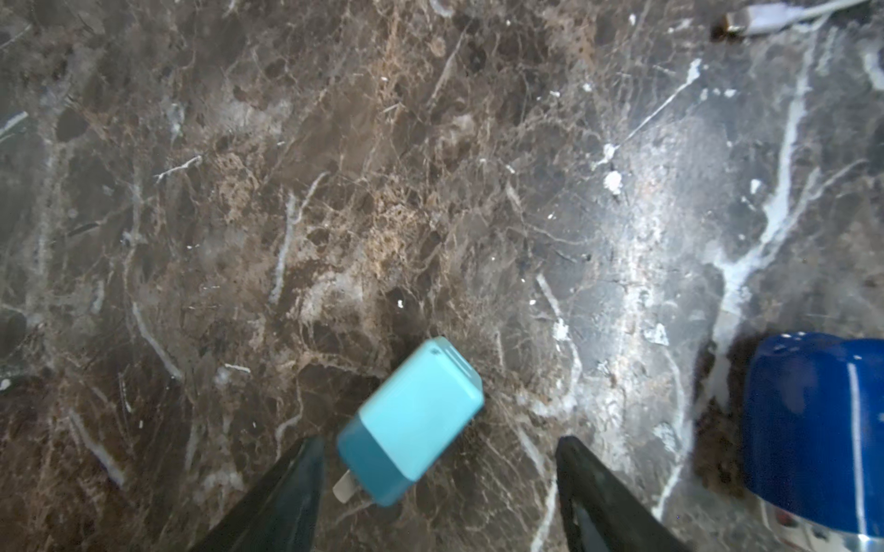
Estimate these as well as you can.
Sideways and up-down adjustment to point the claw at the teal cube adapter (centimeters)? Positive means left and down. [+0.9, -0.7]
